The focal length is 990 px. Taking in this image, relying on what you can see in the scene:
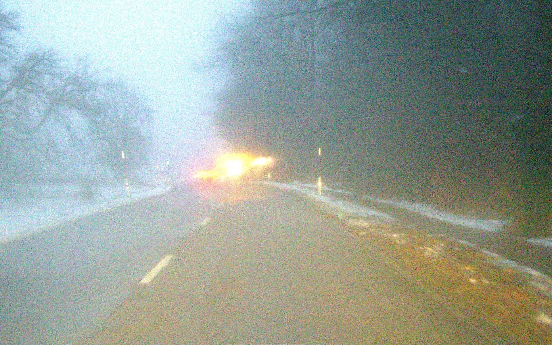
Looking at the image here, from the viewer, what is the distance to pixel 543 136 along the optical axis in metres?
22.2

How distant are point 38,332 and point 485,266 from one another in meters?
7.10

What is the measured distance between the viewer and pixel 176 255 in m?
16.3

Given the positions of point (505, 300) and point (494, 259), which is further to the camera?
point (494, 259)

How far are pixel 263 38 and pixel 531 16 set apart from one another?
16.1 metres

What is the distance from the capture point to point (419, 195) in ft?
147

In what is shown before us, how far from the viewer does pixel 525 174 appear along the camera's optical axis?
26.6 metres

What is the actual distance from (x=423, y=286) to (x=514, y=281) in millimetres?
1192

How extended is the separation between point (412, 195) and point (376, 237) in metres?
24.0

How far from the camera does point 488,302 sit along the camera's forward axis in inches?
439

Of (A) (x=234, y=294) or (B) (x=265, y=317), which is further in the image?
(A) (x=234, y=294)

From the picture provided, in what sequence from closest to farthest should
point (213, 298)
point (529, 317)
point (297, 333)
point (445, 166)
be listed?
1. point (297, 333)
2. point (529, 317)
3. point (213, 298)
4. point (445, 166)

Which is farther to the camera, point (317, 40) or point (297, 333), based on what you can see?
point (317, 40)

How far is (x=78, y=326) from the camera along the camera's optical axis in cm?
952

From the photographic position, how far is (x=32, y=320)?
9.82 meters

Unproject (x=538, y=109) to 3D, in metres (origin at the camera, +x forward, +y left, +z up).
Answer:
(22.00, -5.89, 1.32)

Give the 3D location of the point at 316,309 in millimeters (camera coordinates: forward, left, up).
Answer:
(10582, -450, -1498)

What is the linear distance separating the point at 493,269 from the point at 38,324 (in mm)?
6664

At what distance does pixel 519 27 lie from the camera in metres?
25.3

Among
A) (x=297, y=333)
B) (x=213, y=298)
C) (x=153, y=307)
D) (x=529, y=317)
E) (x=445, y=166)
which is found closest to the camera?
(x=297, y=333)

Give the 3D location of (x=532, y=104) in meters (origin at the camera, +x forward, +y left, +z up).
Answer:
(26.09, -6.84, 1.70)

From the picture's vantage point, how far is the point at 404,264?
15.4 m

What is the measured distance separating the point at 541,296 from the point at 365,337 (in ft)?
9.66
